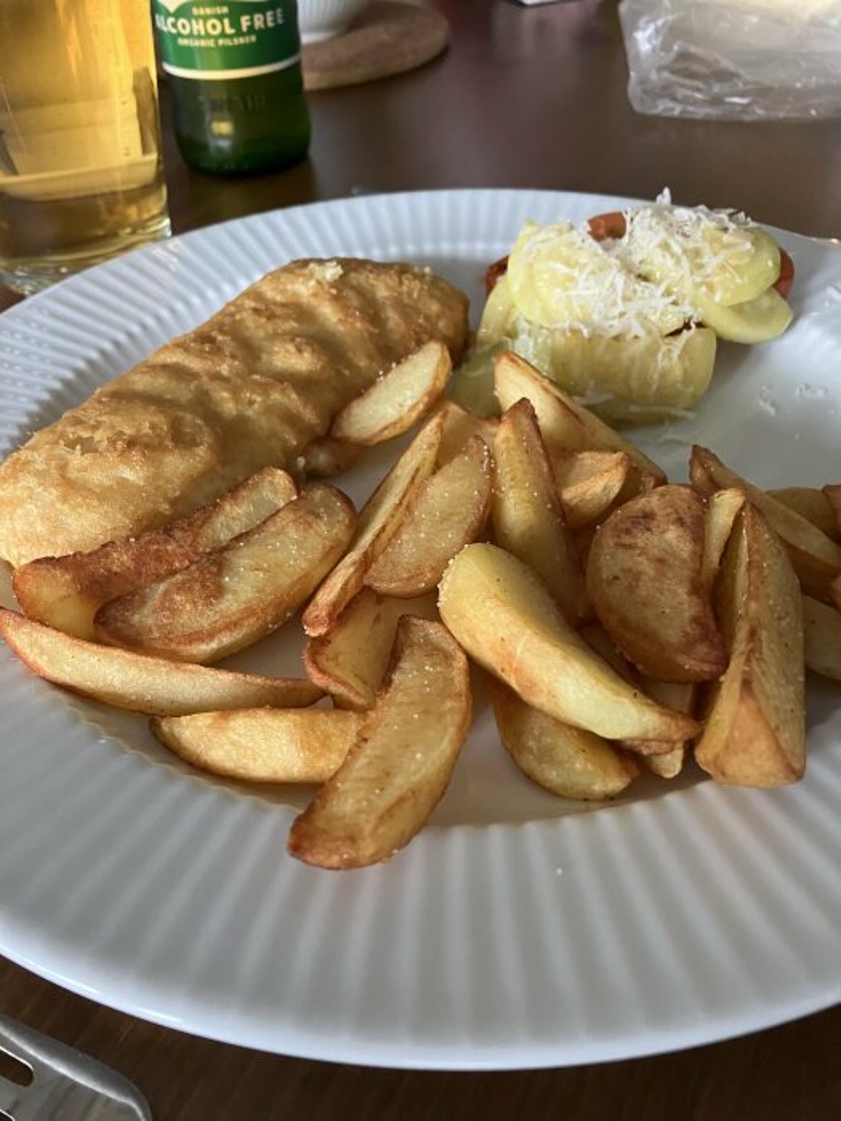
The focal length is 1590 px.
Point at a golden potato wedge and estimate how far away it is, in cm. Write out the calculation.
Location: (144, 554)
Edge pixels: (23, 609), (295, 487)
Span in the image = sqrt((295 - 23)^2 + (609 - 487)^2) = 298 px
Actual span ≈ 7.5 cm
Distance = focal length * actual span / span in the image = 1590 * 7.5 / 298 = 40.0 cm
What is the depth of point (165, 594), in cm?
39.1
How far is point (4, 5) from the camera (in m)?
0.53
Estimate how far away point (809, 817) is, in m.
0.34
